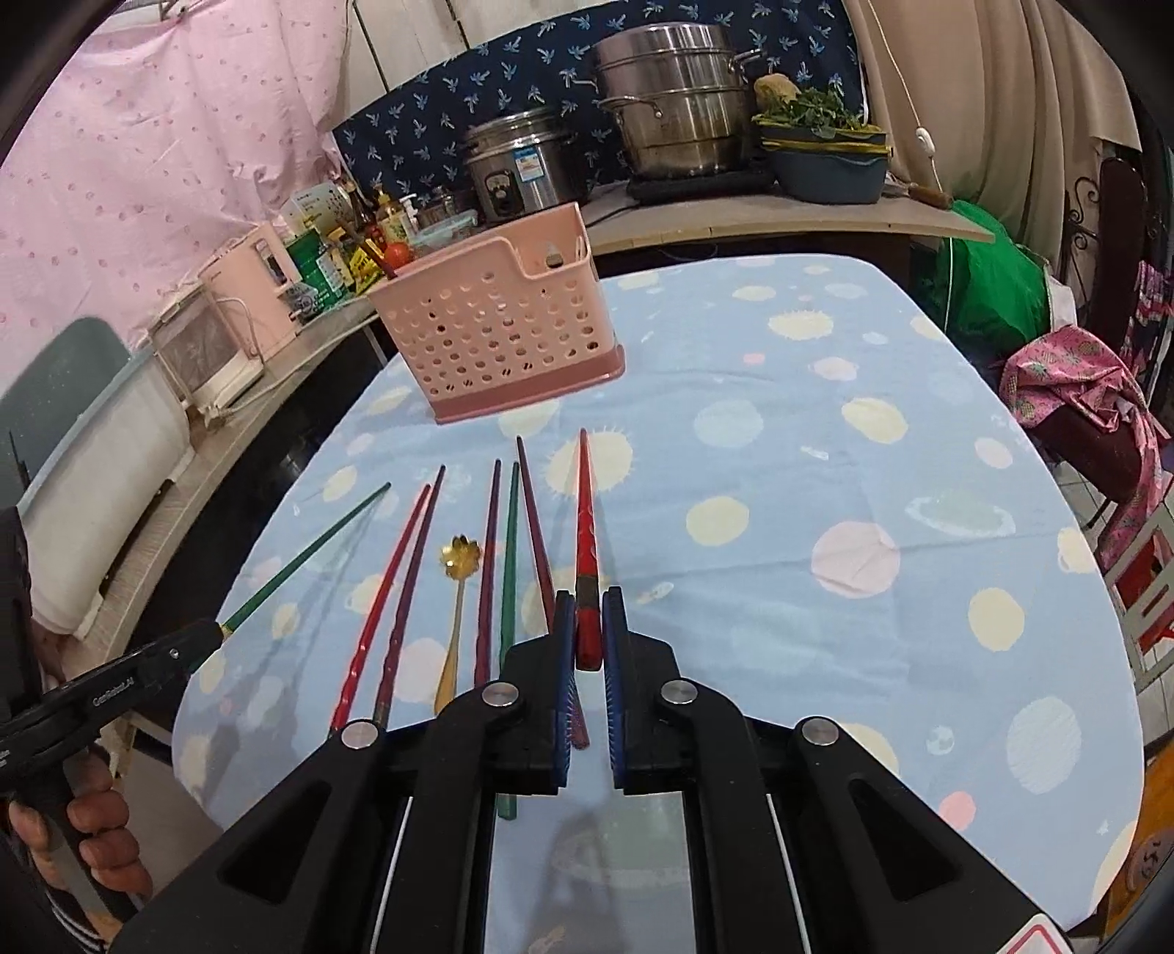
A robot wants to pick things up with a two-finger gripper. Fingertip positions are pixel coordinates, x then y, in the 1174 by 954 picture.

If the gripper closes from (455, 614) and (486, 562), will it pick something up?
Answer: No

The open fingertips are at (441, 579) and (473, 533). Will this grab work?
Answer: Yes

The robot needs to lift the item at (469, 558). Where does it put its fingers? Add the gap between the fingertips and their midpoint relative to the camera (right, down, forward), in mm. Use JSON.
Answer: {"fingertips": [[434, 578], [488, 533]], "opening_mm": 46, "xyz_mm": [-82, 40, 280]}

